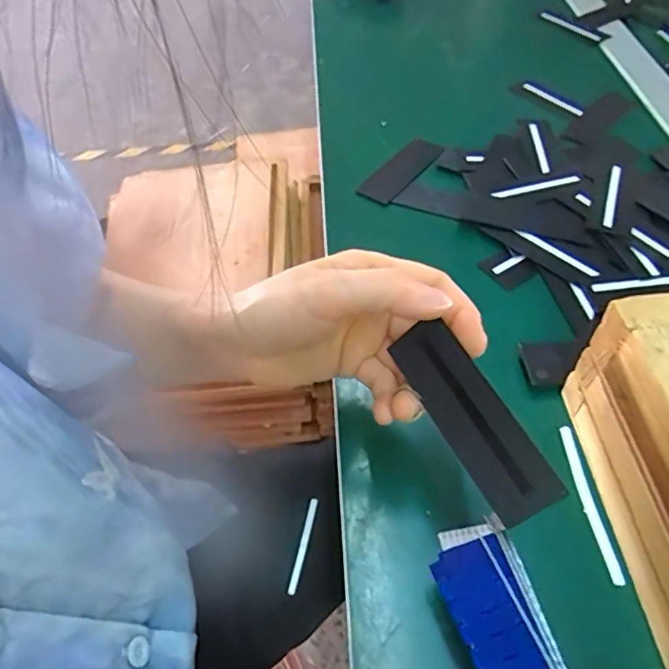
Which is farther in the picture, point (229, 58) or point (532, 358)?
point (229, 58)

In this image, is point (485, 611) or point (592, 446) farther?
point (592, 446)

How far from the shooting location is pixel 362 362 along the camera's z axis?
11.25 inches

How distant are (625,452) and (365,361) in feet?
0.423

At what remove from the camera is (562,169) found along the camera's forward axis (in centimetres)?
46.2

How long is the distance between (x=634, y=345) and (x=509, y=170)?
0.831 ft

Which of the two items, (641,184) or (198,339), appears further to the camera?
(641,184)

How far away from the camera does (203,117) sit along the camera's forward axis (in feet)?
7.472

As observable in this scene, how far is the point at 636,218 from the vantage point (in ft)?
1.347

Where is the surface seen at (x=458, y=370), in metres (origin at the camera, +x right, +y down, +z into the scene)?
(0.054, 0.016, 0.243)

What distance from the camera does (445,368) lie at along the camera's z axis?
245 millimetres

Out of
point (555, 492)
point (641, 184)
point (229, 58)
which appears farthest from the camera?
point (229, 58)

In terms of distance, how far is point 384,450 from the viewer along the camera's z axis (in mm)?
304

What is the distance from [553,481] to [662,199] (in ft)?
1.045

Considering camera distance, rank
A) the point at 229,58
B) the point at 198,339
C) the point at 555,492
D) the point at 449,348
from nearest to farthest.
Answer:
the point at 555,492
the point at 449,348
the point at 198,339
the point at 229,58

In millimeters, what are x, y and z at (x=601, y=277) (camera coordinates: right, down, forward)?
(180, -39, 378)

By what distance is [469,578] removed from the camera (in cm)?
23.5

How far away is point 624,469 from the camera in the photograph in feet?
0.864

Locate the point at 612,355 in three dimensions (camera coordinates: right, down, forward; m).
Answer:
(0.132, 0.010, 0.267)

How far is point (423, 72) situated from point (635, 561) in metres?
0.829

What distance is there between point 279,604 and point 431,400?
1.001 ft

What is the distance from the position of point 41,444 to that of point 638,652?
0.883 feet

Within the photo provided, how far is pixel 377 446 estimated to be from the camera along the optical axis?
306 mm
